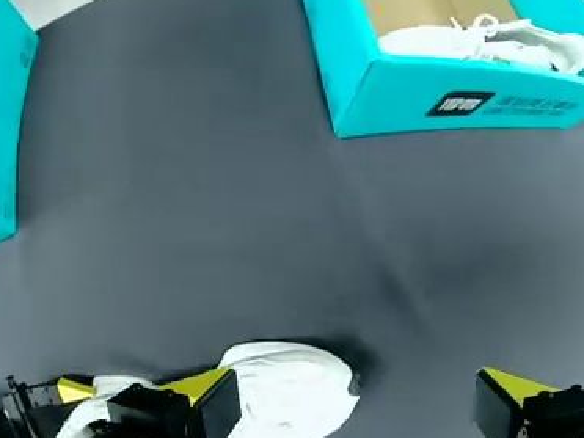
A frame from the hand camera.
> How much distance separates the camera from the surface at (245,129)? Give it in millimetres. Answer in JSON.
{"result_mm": 325}
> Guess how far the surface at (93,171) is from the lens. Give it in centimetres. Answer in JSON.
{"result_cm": 31.2}
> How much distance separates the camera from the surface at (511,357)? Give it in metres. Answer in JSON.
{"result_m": 0.303}
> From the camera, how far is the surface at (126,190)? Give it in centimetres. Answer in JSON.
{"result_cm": 31.1}
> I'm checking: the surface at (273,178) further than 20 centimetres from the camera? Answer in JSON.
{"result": true}
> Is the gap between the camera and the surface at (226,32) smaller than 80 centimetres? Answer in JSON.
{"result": true}
